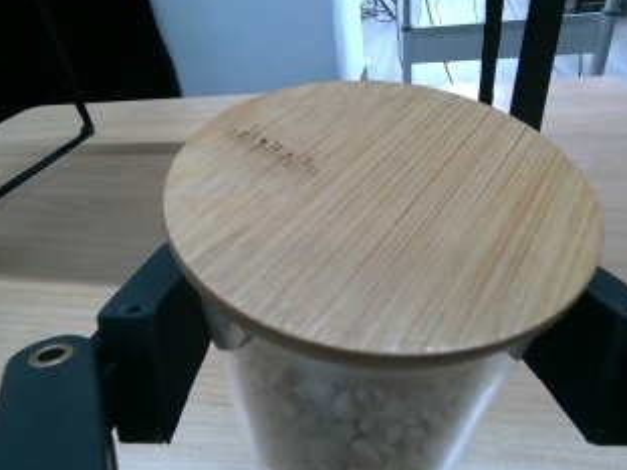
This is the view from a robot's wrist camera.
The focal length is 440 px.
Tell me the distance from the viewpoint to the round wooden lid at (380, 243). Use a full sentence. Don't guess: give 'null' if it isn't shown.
The camera is separated from the round wooden lid at (380, 243) by 5.9 cm.

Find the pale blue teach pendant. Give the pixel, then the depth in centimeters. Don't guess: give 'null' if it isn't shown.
null

